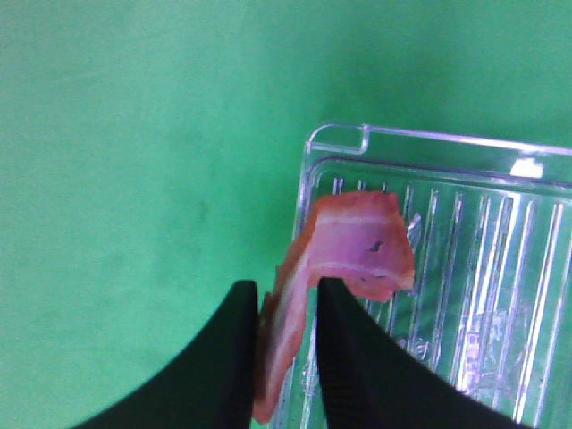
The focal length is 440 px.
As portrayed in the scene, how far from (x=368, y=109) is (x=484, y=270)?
0.300ft

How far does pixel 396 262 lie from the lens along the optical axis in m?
0.200

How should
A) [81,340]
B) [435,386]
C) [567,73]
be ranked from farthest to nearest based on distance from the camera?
[81,340], [567,73], [435,386]

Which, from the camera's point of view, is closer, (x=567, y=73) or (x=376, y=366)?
(x=376, y=366)

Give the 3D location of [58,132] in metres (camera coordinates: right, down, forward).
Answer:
(-0.103, -0.028, 0.204)

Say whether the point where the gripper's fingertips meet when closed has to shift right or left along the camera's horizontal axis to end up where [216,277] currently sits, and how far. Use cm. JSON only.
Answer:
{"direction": "left", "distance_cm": 3.2}

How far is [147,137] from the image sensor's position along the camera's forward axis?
20.3 cm

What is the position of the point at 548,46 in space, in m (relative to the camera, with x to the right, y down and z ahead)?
(0.114, -0.064, 0.192)

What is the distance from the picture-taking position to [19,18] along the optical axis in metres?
0.198

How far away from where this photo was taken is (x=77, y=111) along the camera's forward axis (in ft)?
0.663

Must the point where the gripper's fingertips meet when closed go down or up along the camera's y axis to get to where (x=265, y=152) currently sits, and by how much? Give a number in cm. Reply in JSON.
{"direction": "up", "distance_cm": 5.1}

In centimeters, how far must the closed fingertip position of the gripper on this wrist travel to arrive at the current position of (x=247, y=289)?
1.5

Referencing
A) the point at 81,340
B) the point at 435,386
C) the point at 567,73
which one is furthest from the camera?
the point at 81,340

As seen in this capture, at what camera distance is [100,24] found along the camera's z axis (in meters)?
0.198

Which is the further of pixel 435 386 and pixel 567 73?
pixel 567 73

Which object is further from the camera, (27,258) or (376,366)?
(27,258)

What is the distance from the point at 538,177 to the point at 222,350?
0.174 metres

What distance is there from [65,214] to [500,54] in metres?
0.209

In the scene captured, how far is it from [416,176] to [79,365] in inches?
7.23

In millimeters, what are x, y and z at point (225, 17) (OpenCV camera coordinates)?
(-26, -78, 196)

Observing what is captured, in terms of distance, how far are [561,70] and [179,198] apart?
0.587ft

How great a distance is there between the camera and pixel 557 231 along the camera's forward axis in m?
0.200

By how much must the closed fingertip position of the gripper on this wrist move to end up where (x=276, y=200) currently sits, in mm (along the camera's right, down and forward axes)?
(-3, -29, 83)

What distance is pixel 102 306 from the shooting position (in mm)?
212

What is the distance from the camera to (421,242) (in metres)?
0.204

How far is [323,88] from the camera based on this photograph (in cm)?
19.7

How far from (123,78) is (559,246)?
0.690ft
